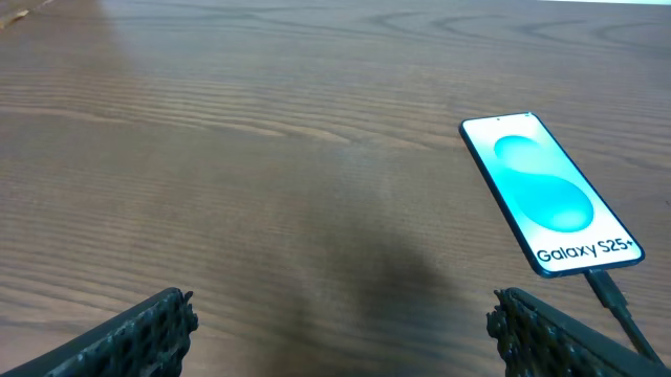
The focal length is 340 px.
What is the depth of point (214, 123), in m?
0.335
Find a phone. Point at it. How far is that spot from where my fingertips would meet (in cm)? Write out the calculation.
Where the fingertips would meet: at (334, 309), depth ≈ 9.5 cm
Phone: at (574, 237), depth ≈ 23.5 cm
Forward = object depth − fingertip depth = 23.5 − 9.5 = 14.0 cm
Right of the fingertips ≈ 16.5 cm
Down from the fingertips ≈ 0.0 cm
Distance = √(forward² + right² + down²) = √(14.0² + 16.5² + 0.0²) = 21.6 cm
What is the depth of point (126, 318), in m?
0.074
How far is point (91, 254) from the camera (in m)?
0.243
